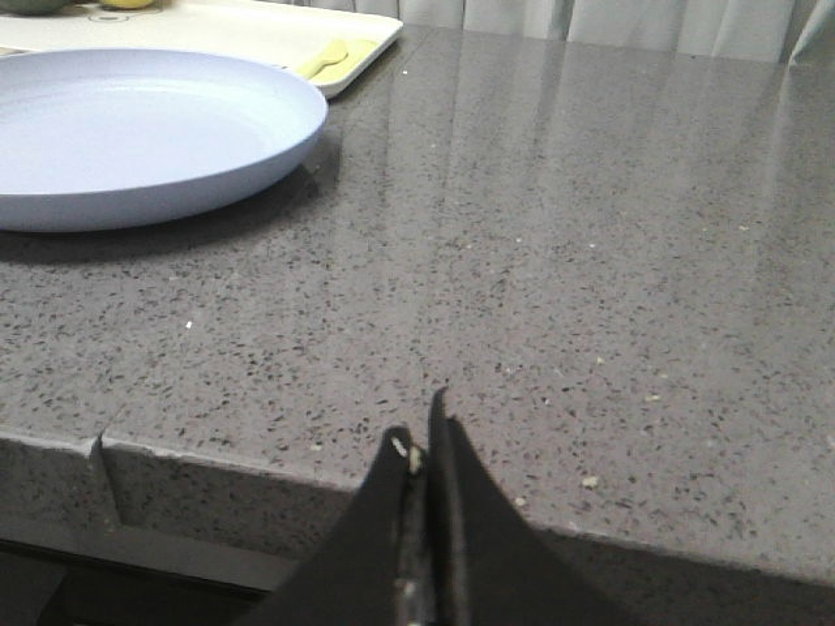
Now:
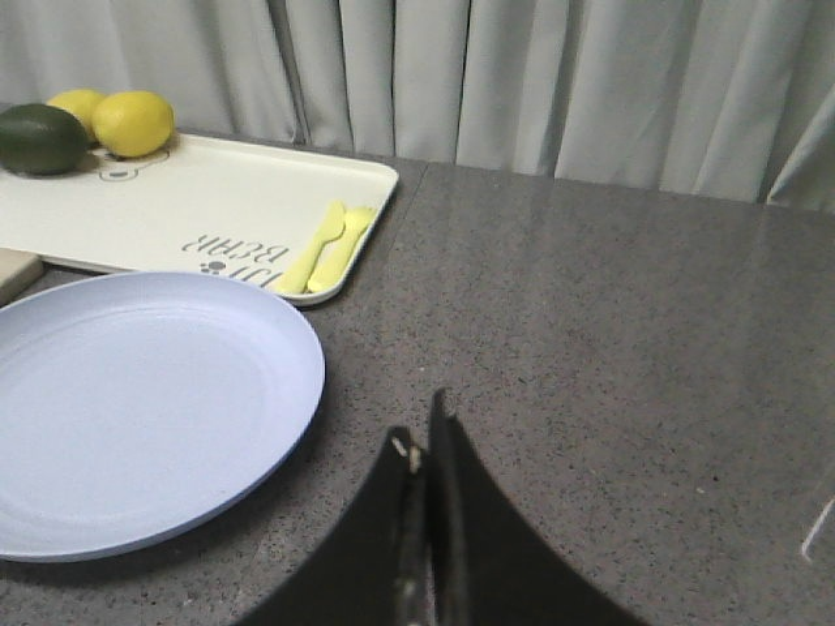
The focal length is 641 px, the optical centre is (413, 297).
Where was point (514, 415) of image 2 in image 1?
[535, 177]
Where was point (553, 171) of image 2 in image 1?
[566, 36]
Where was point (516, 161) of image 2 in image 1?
[526, 26]
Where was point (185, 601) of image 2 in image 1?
[172, 278]
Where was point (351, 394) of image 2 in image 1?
[356, 159]
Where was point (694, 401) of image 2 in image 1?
[729, 176]
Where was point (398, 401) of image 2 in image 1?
[407, 164]
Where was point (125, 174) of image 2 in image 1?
[116, 18]
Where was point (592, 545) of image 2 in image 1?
[627, 259]
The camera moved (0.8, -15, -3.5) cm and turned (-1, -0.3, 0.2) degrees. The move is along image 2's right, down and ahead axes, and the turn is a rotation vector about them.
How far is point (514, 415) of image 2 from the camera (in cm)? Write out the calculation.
Same point in image 1: (535, 177)
Lens distortion: small
With the camera's turn undone = (535, 177) rotated by (1, 0.3, -0.2) degrees = (538, 165)
Disparity in y = 165 - 415 = -250 px
Pixels from centre = 165 - 297 = -132 px
Depth = (focal length * move down - pixels from centre * move ahead) / disparity = (641 * (-15) - (-132) * (-3.5)) / (-250) = (-9615 - 462) / (-250) = -10077 / (-250) = 40.3 cm
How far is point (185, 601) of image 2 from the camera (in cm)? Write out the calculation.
Same point in image 1: (172, 278)
Lens distortion: small
With the camera's turn undone = (172, 278) rotated by (1, 0.3, -0.2) degrees = (176, 268)
Disparity in y = 268 - 601 = -333 px
Pixels from centre = 268 - 297 = -29 px
Depth = (focal length * move down - pixels from centre * move ahead) / disparity = (641 * (-15) - (-29) * (-3.5)) / (-333) = (-9615 - 101.5) / (-333) = -9716.5 / (-333) = 29.2 cm
